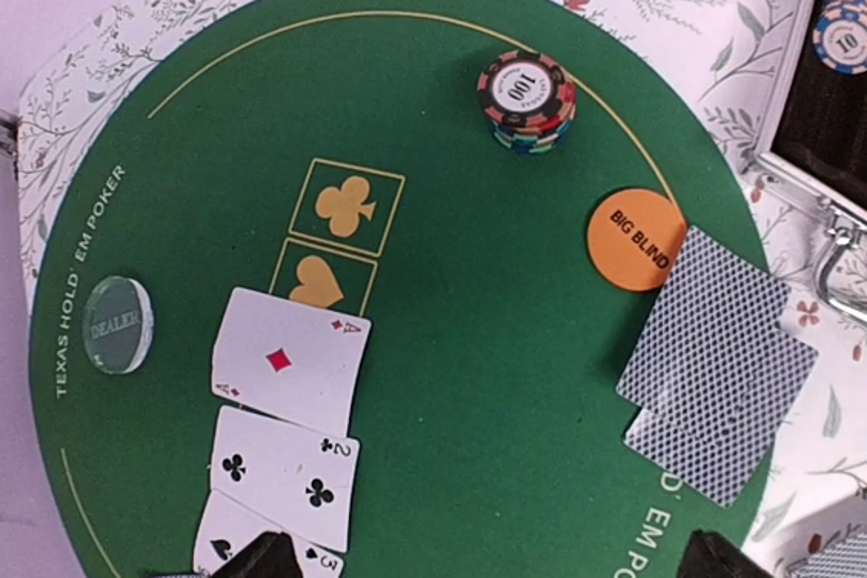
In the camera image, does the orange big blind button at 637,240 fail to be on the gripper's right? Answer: no
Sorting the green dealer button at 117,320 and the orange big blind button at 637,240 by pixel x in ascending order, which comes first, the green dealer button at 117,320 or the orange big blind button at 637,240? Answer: the green dealer button
